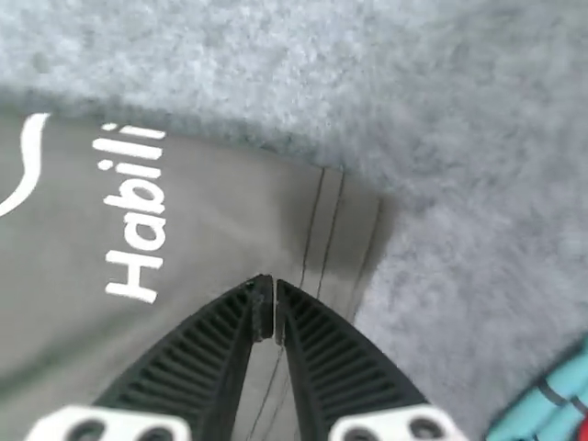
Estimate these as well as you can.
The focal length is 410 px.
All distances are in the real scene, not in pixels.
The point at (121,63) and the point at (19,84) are 3.3cm apart.
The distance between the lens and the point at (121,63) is 12.5cm.
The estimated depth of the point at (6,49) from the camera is 12.3cm.
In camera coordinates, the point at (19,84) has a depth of 12.8cm.
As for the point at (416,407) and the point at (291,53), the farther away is the point at (291,53).
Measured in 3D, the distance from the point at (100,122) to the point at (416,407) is 11.9cm.
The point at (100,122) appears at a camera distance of 13.0cm.
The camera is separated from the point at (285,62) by 12.4cm.
